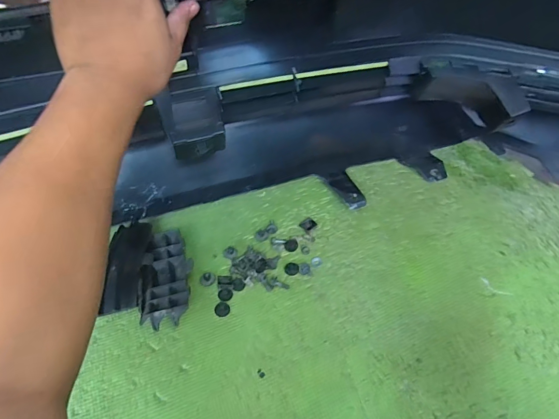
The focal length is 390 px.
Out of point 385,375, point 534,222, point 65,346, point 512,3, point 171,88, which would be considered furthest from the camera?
point 512,3

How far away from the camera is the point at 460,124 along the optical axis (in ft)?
2.367

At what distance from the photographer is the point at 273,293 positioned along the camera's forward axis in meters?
0.509

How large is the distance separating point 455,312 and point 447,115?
1.269 ft

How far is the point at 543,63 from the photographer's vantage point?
55.9 centimetres

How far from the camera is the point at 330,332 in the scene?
474 millimetres

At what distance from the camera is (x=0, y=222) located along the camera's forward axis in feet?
0.670

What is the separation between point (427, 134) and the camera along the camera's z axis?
71.2cm

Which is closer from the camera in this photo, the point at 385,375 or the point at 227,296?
the point at 385,375

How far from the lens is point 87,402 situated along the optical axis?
1.349ft

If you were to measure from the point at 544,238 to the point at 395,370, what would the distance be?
302 mm

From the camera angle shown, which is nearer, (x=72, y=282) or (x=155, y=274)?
(x=72, y=282)

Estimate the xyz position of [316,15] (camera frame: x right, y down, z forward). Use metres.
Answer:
(0.050, -0.260, 0.517)

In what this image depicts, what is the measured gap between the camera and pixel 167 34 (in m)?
0.349

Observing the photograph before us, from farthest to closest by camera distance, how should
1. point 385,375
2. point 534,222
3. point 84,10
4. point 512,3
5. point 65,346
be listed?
1. point 512,3
2. point 534,222
3. point 385,375
4. point 84,10
5. point 65,346

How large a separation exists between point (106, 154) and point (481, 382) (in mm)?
457

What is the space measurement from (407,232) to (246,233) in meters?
0.236

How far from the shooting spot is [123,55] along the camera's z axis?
312 millimetres

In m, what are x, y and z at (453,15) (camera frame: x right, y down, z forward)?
(0.318, -0.356, 0.707)

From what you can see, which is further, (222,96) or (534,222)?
(534,222)

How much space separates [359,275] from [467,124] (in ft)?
1.310

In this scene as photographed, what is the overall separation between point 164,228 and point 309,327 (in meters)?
0.261

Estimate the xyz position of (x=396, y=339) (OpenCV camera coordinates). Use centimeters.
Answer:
(14.2, 15.8, 46.8)
